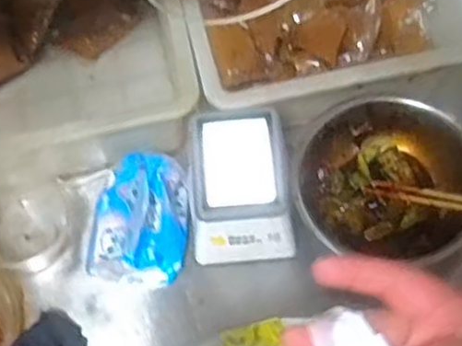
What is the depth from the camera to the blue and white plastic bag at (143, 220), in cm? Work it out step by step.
Edges: (136, 152), (137, 284)
Actual size parallel to the image plane ~ 13.1 cm
Size in the image = sqrt((137 - 136)**2 + (284 - 152)**2) = 132 px
Focal length ~ 670 px
Depth = focal length * actual size / size in the image = 670 * 13.1 / 132 = 66.5 cm
